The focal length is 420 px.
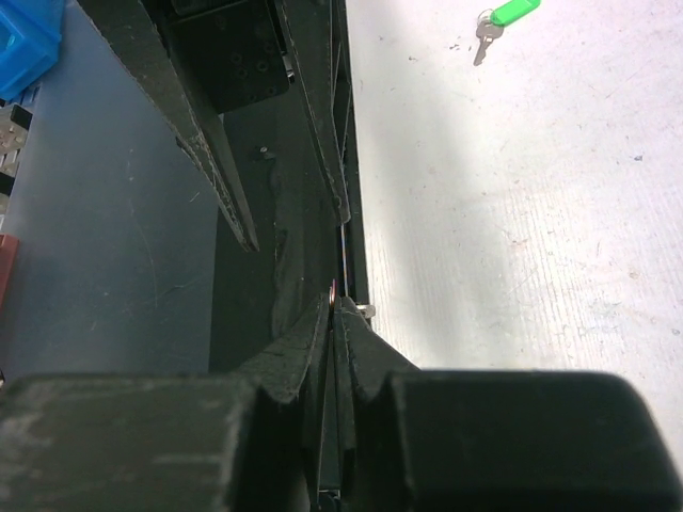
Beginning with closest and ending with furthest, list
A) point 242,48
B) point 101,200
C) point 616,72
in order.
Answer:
point 242,48, point 616,72, point 101,200

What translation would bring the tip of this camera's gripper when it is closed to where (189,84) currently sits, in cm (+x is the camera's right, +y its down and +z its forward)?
(-5.2, -8.1, 0.3)

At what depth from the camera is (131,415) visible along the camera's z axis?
31 millimetres

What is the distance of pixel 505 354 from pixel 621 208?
139mm

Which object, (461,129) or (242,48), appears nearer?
(242,48)

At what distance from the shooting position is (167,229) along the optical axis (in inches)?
18.47

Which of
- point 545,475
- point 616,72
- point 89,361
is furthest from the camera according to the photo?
point 89,361

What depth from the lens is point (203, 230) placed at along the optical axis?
0.45 meters

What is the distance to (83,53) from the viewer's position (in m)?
0.67

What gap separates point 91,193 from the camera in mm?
542

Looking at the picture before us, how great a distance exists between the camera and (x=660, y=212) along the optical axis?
297 mm

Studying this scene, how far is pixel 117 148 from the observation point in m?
0.55

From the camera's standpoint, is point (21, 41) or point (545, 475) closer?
point (545, 475)

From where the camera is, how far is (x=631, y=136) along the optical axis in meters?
0.32

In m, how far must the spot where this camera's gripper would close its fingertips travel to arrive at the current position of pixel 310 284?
0.23

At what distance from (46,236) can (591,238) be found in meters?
0.62

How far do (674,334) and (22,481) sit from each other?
0.34 meters

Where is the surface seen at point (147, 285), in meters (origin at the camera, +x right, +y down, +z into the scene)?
(-0.207, 0.033, 0.452)

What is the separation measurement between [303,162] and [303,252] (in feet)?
0.32

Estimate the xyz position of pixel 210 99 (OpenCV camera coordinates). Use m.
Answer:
(-0.059, -0.071, 0.191)

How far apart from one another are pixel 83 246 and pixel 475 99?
1.562 ft

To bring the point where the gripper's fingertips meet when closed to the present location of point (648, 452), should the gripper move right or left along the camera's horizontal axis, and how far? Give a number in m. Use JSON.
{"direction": "right", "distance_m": 0.025}

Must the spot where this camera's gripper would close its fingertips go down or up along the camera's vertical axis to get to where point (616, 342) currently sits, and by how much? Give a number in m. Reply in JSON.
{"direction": "down", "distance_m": 0.041}

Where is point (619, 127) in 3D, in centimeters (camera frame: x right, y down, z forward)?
(22.1, -10.0, 32.8)

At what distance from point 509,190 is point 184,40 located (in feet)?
0.89

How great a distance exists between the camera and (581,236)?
1.020ft
